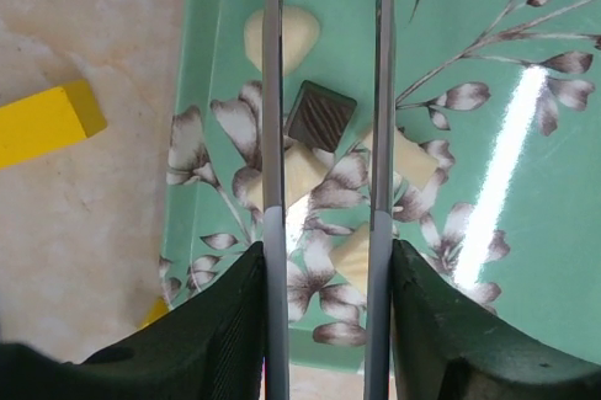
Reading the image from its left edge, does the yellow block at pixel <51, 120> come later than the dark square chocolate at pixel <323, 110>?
No
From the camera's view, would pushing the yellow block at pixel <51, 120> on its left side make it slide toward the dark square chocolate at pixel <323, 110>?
Yes
